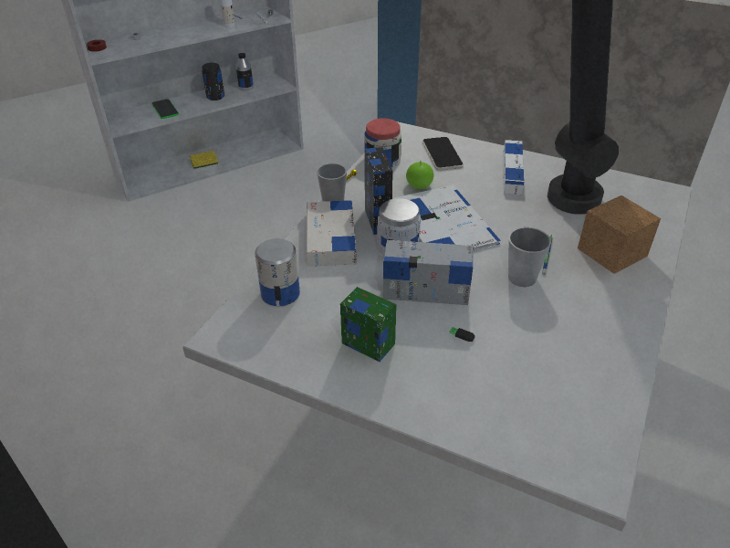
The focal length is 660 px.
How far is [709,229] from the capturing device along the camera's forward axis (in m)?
2.61

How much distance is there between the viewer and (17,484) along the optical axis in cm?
114.9

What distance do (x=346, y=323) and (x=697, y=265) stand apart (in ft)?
6.05

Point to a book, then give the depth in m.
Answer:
(451, 219), 1.419 m

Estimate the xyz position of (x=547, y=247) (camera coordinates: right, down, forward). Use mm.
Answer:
(341, -50, 1232)

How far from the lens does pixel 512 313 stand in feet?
3.98

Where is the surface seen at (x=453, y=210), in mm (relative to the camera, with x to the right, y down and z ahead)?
(194, -139, 1445)

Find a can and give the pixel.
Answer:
[277, 272]

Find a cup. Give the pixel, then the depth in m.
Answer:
(332, 182), 1.399 m

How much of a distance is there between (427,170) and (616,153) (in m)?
0.40

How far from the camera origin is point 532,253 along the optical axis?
1198 mm

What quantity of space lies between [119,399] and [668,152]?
170.2 centimetres

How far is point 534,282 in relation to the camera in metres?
1.27

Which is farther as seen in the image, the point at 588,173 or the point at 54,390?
the point at 54,390

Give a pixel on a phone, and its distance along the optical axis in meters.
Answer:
(443, 153), 1.628 meters

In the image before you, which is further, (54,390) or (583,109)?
(54,390)

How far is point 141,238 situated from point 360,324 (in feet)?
5.74

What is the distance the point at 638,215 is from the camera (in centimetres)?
128.0

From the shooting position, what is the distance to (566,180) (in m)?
1.44

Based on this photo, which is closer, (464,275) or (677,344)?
(464,275)

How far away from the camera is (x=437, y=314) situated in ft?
3.98
